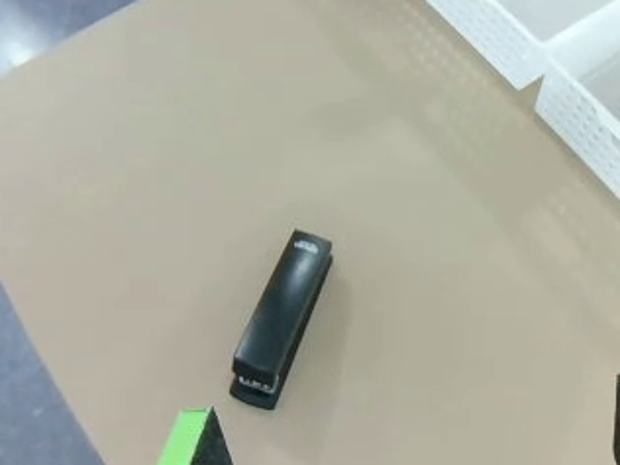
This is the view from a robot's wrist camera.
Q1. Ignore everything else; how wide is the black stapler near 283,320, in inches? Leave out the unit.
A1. 1.3

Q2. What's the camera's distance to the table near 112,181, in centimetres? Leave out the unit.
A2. 53.3

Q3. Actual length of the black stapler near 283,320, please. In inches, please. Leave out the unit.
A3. 4.8

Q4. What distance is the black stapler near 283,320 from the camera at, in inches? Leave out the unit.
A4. 17.5

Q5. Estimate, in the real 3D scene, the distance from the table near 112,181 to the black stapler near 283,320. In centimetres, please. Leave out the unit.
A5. 19.2

